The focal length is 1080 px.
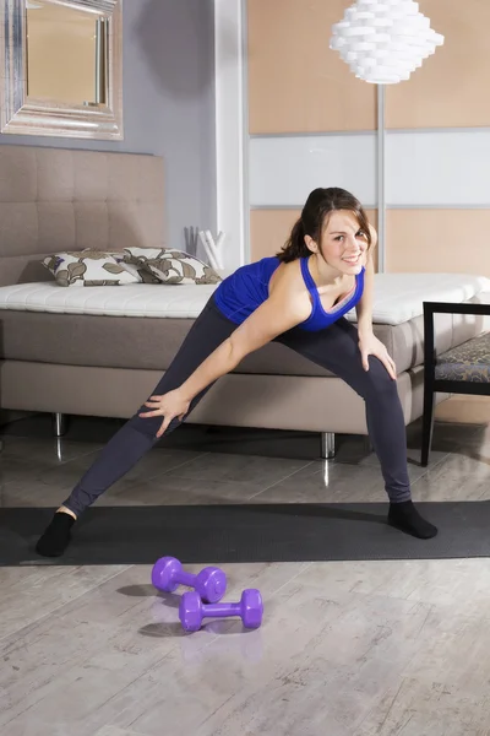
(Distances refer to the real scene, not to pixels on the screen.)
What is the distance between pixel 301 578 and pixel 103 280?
2123 millimetres

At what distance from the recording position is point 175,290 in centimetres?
428

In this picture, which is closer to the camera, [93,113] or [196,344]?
[196,344]

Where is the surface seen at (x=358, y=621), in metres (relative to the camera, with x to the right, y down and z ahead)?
(0.25, 0.55, 2.36)

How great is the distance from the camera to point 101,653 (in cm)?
221

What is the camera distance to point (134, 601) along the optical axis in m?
2.51

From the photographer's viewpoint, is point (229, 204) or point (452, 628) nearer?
point (452, 628)

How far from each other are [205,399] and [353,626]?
1592mm

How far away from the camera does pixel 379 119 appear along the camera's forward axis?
20.6 ft

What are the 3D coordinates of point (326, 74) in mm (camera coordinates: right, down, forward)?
(482, -1734, 6367)

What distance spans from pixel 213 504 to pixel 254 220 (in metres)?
3.65

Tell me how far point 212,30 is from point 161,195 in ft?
4.21

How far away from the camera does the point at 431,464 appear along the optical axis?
3750 millimetres

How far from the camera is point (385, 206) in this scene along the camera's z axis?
20.8 feet

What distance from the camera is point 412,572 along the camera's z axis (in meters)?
2.67

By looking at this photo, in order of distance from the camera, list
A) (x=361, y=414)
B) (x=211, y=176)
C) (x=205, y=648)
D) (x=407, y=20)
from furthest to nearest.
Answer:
(x=211, y=176) → (x=407, y=20) → (x=361, y=414) → (x=205, y=648)

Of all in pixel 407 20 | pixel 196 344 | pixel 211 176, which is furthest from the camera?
pixel 211 176

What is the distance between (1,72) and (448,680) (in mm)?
3507

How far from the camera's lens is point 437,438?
163 inches

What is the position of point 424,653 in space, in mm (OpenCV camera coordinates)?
(363, 577, 2182)

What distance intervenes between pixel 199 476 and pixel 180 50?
336 cm

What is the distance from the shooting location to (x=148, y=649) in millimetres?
2227

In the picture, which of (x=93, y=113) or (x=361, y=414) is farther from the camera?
(x=93, y=113)
